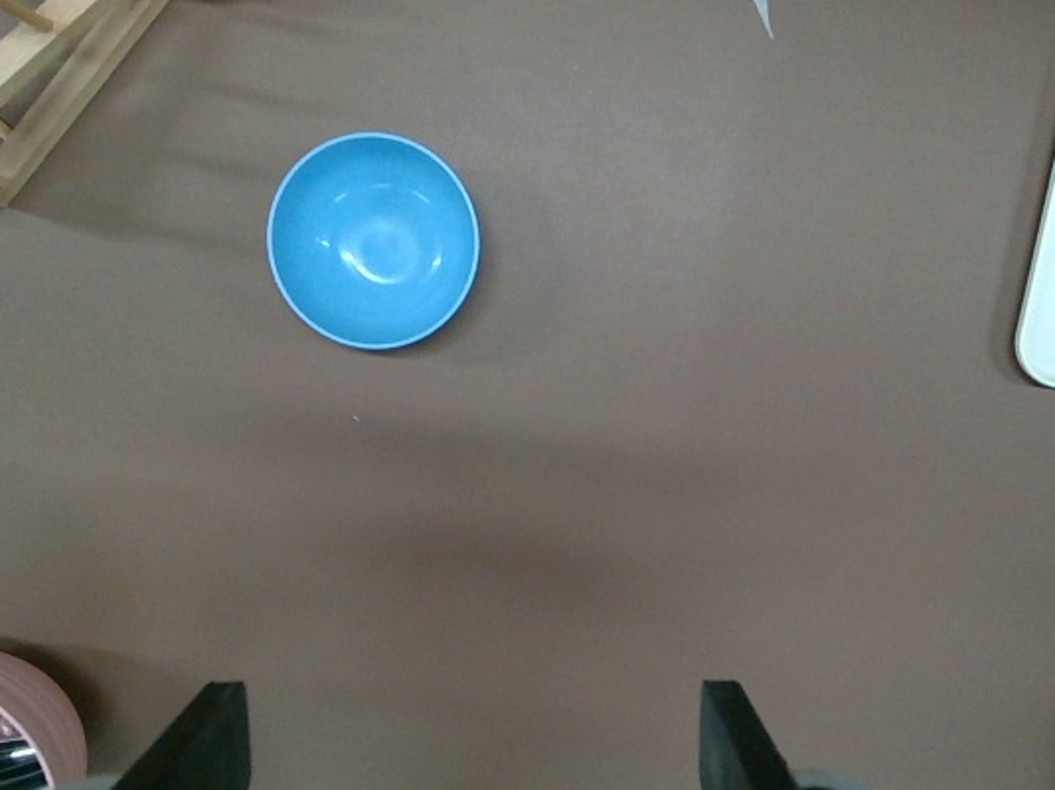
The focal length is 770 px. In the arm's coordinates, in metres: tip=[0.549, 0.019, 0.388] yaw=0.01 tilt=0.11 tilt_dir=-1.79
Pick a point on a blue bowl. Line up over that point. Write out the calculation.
Blue bowl: pixel (372, 220)
Where the gripper would land: (524, 390)
Error right in the image: about -0.100 m
Error up in the image: about 0.121 m
Image right, in the arm's axes = (cos(yaw), sin(yaw)) = (cos(0.01), sin(0.01)) = (1.000, 0.010)
Image up, in the arm's axes = (-sin(yaw), cos(yaw)) = (-0.010, 1.000)
Move = error right * image right + error up * image up = -0.100 * (1.000, 0.010) + 0.121 * (-0.010, 1.000) = (-0.101, 0.120) m
New position = tip + move = (0.549, 0.019) + (-0.101, 0.120) = (0.448, 0.139) m
Distance to move = sqrt((-0.101)^2 + 0.120^2) = 0.157 m
Lined up before moving (within 0.02 m)? 0.157 >= 0.02, so no
